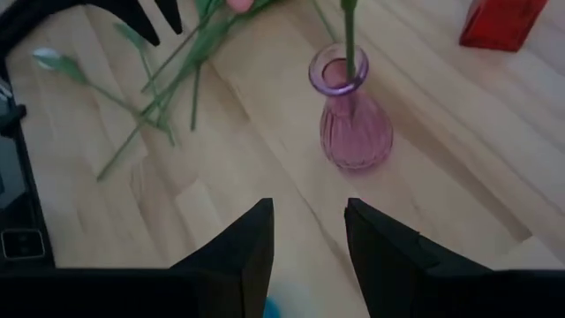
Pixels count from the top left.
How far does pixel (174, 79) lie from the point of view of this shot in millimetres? Approximately 393 millimetres.
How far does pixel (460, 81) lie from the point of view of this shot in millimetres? Approximately 270 millimetres.
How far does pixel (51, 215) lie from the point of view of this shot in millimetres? Approximately 402 millimetres.
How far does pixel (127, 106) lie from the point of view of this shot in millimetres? Approximately 408 millimetres.
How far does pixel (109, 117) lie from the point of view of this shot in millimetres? Approximately 415 millimetres.
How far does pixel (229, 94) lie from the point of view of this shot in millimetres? Approximately 355 millimetres.
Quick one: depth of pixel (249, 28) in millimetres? The depth is 372 millimetres.
